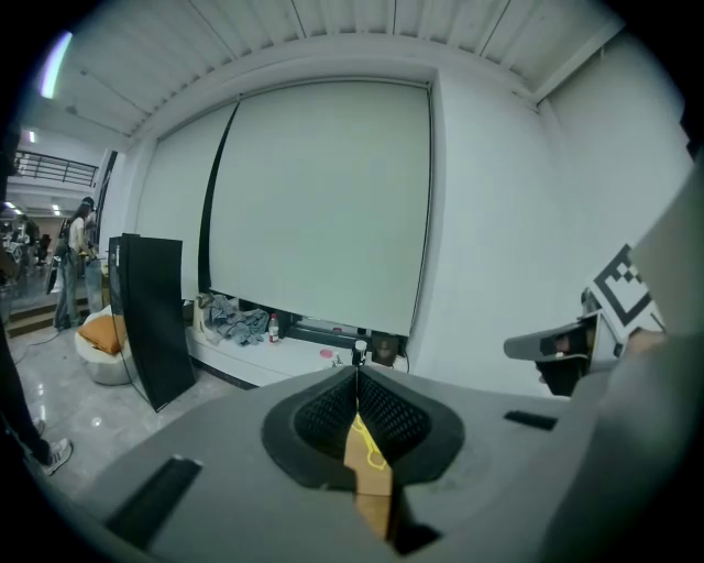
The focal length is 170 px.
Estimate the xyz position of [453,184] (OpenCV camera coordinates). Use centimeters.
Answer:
(51.7, -51.2, 71.1)

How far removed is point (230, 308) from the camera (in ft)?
3.255

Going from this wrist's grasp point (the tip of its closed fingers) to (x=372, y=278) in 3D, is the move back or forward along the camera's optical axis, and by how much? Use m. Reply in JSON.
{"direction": "forward", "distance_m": 0.858}

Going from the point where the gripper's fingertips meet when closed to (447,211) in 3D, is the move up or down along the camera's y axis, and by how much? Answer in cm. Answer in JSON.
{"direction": "up", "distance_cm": 40.9}

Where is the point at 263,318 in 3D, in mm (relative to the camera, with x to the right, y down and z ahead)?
(-701, 278, 1178)

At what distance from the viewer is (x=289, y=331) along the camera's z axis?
1.220 m

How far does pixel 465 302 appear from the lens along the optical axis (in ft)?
2.502

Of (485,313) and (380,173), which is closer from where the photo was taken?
(485,313)

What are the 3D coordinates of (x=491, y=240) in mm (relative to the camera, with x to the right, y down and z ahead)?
(724, -224, 716)

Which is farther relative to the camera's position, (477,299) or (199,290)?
(199,290)

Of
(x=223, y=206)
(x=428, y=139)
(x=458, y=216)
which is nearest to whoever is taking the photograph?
(x=458, y=216)

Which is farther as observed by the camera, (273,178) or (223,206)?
(223,206)

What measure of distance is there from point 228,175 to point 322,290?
1287 mm

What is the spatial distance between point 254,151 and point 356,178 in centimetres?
90.4

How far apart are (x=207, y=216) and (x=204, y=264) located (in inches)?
17.05

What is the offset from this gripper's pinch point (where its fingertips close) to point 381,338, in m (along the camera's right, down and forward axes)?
(0.168, 0.308, 0.927)

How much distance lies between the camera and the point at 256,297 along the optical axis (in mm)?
1135

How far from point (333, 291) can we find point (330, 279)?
0.077 metres

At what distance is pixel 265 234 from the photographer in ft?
3.448

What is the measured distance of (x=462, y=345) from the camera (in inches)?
30.80

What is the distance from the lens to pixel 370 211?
36.76 inches

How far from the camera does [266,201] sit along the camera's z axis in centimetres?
102.2

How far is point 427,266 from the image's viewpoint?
901 mm

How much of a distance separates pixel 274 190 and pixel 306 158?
31.0cm

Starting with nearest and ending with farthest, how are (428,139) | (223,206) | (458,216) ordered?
(458,216)
(428,139)
(223,206)

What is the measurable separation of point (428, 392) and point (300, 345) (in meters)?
1.197

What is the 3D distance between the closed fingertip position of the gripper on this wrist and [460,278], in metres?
0.838
